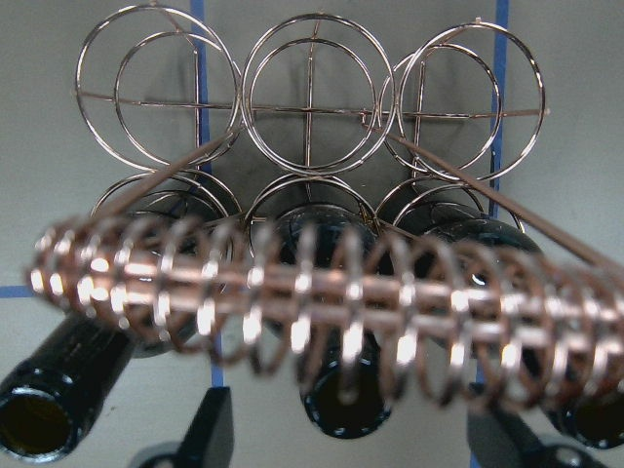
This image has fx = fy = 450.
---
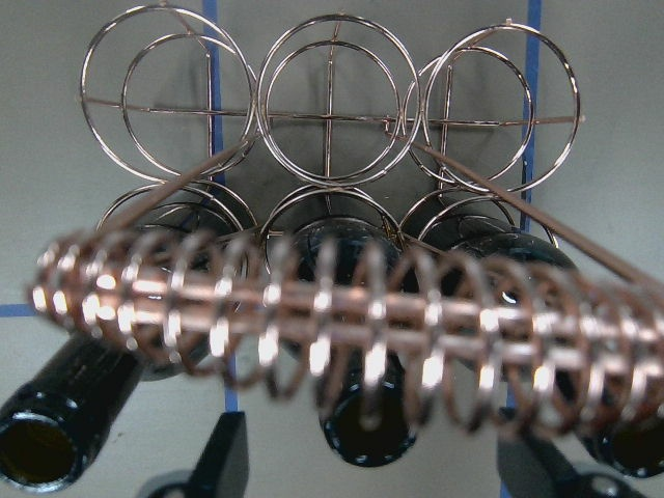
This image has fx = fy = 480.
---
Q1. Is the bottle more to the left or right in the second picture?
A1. left

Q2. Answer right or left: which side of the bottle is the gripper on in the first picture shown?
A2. right

